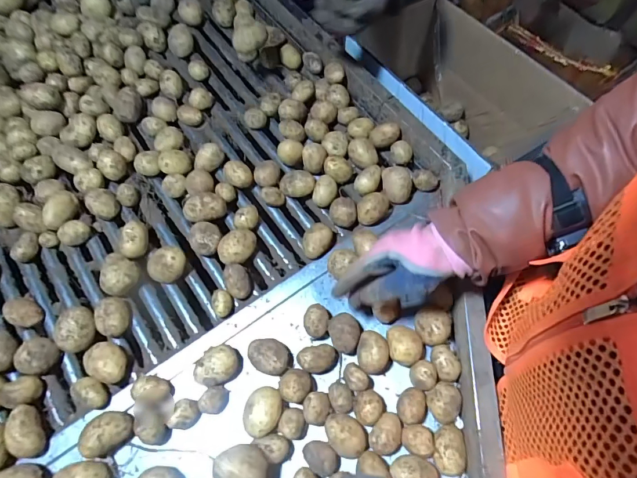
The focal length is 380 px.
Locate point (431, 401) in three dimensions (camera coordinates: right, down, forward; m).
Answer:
(0.133, 0.190, 0.450)

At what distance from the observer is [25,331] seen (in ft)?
1.67

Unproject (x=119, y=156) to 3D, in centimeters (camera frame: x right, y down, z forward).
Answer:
(-30.5, -12.6, 58.9)

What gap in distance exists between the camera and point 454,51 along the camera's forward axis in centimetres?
85.8

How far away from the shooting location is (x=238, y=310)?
527mm

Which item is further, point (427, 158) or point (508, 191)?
point (427, 158)

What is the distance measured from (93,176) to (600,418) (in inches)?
25.51

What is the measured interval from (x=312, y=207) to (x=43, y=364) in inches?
16.24

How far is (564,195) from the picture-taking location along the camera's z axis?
1.169 ft

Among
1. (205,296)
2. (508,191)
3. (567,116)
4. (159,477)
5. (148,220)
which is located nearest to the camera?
(508,191)

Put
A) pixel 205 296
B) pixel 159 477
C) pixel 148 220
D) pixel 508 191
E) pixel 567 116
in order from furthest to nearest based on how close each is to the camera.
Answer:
pixel 567 116
pixel 148 220
pixel 205 296
pixel 159 477
pixel 508 191

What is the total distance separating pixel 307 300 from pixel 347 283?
0.12 metres

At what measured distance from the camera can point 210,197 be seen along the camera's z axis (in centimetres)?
55.6

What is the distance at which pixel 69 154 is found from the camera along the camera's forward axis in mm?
586

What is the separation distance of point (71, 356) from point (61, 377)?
0.100 feet

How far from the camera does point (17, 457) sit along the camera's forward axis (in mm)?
436

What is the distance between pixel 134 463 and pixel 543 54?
3.656 feet

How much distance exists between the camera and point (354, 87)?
2.165ft

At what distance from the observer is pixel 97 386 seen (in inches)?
18.17

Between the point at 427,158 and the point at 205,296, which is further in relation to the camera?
the point at 427,158

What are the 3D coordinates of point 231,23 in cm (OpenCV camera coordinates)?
(-16.7, -41.6, 74.0)

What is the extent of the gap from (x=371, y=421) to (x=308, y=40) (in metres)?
0.63
